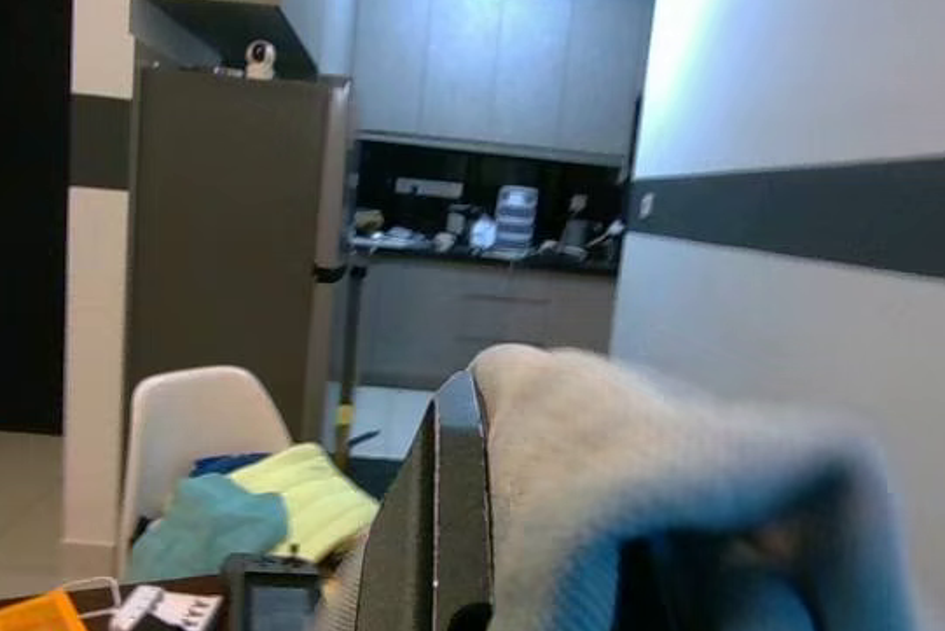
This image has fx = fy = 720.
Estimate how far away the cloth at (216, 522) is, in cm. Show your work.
True size ≈ 20.8 cm
Endpoints: (144, 533), (284, 513)
Size in the image = √((284 − 144)² + (533 − 513)²) = 141 px
Distance from the camera = focal length × true size / size in the image = 720 × 20.8 / 141 = 106.2 cm
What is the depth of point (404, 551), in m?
0.073
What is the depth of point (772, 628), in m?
0.066
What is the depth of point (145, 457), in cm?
113.8
